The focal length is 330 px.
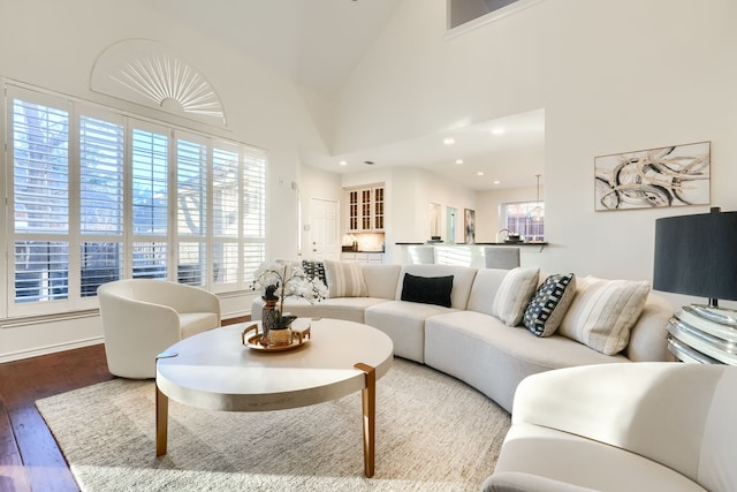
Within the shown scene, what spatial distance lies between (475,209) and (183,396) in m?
9.95

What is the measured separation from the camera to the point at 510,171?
7.56 metres

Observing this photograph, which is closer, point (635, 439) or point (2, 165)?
point (635, 439)

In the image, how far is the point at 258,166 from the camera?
5164 mm

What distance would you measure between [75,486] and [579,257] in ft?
15.2

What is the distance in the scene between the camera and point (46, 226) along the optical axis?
317 centimetres

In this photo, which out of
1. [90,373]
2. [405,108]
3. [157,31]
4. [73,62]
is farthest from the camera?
[405,108]

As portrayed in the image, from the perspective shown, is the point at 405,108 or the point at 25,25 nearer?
the point at 25,25

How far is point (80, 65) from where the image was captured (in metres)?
3.40

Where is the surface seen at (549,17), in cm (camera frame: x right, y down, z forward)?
(222, -279, 402)

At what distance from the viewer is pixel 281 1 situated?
459 cm

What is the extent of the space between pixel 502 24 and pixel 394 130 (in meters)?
2.02

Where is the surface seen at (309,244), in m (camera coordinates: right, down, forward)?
(-1.27, -0.02, 7.02)

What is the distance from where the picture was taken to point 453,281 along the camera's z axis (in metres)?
3.30

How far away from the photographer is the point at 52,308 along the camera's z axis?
3.22 meters

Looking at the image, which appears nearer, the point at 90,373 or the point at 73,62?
the point at 90,373

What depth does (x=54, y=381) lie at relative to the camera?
2.56 meters

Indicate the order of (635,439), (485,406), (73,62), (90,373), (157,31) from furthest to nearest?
(157,31), (73,62), (90,373), (485,406), (635,439)

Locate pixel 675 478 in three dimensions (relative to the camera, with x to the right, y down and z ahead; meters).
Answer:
(0.85, 0.65, 0.92)

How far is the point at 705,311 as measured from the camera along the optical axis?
4.66 feet

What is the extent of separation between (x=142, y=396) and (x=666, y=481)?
279 centimetres

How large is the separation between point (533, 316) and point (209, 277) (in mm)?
4027

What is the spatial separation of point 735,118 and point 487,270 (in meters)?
2.67
